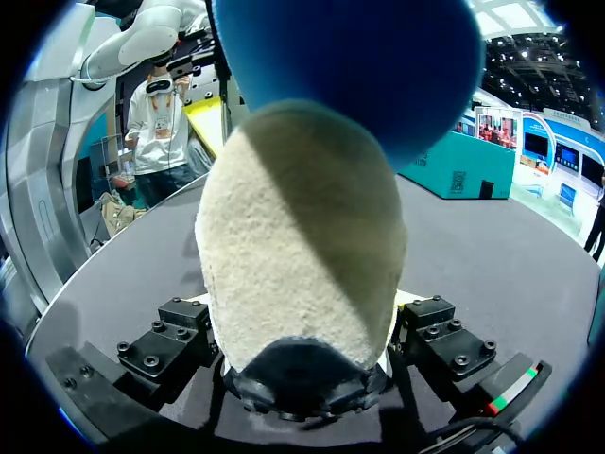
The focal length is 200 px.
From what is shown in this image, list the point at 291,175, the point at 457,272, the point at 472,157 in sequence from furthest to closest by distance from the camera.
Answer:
the point at 472,157
the point at 457,272
the point at 291,175

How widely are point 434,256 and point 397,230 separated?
6.75 inches

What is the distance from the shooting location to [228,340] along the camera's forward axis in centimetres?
4.9

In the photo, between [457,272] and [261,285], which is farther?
[457,272]

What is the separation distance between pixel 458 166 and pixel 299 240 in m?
0.418

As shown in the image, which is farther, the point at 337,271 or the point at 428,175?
the point at 428,175

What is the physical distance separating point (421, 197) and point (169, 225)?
46.0 cm

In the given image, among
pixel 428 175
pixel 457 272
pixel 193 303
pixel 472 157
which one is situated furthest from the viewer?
pixel 428 175

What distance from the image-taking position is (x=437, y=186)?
1.174 feet

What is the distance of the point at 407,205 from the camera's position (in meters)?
0.312

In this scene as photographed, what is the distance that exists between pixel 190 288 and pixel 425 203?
0.373m

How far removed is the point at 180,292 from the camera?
0.142 metres

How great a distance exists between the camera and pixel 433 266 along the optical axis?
6.50 inches

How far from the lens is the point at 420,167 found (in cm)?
41.7

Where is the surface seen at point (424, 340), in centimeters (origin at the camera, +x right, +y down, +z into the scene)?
(4.3, 4.4, 5.3)

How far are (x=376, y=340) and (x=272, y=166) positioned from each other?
57 mm

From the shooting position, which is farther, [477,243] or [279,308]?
[477,243]

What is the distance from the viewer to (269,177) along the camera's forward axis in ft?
0.150

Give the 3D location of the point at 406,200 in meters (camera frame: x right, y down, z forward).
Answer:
(0.183, -0.031, 0.333)

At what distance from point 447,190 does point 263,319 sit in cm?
41.7

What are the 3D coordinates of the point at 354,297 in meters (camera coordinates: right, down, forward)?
(0.012, 0.020, 0.047)

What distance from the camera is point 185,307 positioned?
0.069 metres

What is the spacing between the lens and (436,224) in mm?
244
